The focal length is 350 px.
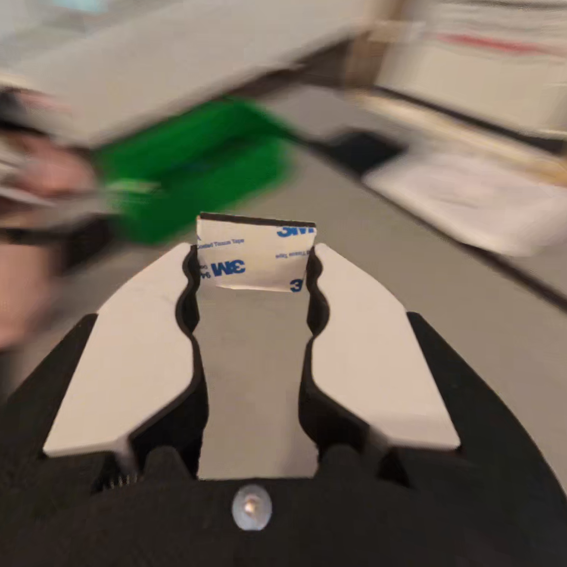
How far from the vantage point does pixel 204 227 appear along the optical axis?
12.3 centimetres

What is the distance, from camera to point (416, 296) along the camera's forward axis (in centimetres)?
42.7

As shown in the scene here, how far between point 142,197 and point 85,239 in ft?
0.552

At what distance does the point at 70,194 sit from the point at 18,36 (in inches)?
108.58

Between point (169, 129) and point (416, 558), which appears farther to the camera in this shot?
point (169, 129)

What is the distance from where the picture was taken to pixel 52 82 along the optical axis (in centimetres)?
222.4

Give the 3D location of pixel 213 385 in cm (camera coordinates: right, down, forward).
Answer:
(-8.1, 11.3, 39.2)

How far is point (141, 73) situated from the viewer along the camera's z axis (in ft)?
8.120

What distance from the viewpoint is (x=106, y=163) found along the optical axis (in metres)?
0.609

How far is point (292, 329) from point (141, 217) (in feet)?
0.938

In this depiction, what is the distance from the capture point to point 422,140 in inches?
24.36

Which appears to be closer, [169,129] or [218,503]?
[218,503]

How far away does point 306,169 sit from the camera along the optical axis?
62.3cm

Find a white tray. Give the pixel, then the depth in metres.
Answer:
(479, 196), 0.500 metres

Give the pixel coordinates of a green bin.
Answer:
(197, 169)

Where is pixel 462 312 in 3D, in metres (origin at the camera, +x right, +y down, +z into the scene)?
(0.198, 0.030, 0.408)

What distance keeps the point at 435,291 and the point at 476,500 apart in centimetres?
39.9

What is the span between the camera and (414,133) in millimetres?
637

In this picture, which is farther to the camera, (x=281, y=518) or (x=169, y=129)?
(x=169, y=129)
